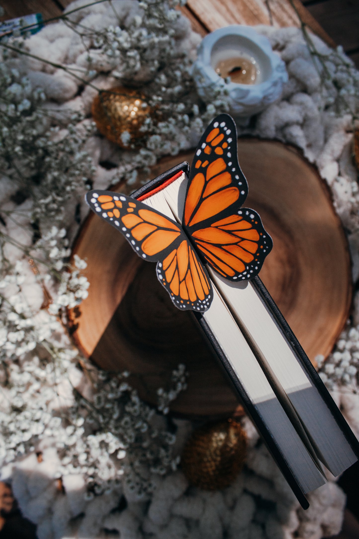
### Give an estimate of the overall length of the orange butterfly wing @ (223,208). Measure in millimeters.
86

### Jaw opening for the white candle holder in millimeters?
75

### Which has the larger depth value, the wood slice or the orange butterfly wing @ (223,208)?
wood slice

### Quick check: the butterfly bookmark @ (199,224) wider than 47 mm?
yes

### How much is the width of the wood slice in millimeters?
225

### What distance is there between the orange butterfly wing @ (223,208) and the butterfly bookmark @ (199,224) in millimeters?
17

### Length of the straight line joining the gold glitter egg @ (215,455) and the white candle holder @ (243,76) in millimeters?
304

